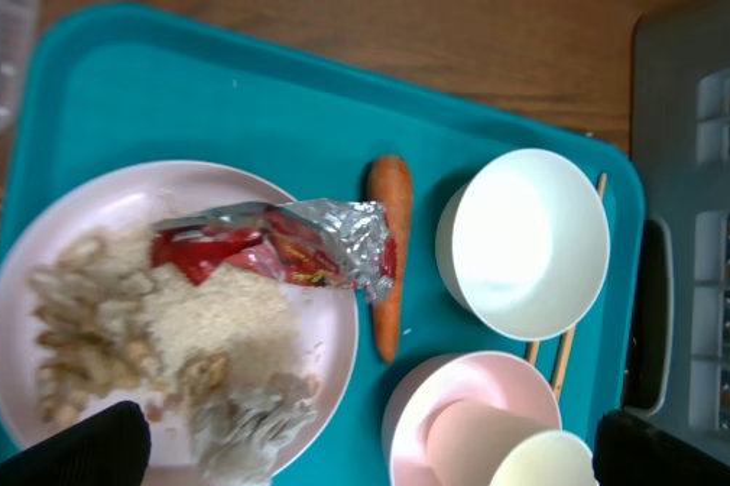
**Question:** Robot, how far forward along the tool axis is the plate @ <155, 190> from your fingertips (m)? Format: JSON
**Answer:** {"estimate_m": 0.174}

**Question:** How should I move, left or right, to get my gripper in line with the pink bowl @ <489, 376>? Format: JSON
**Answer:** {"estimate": "right"}

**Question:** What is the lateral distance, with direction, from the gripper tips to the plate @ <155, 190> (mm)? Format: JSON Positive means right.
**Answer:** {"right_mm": -118}

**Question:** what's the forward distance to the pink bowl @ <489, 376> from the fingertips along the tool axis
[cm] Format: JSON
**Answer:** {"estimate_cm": 17.7}

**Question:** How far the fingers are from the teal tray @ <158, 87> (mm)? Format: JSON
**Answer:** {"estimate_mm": 242}

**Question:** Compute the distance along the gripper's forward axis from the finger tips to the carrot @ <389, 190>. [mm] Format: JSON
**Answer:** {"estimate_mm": 200}

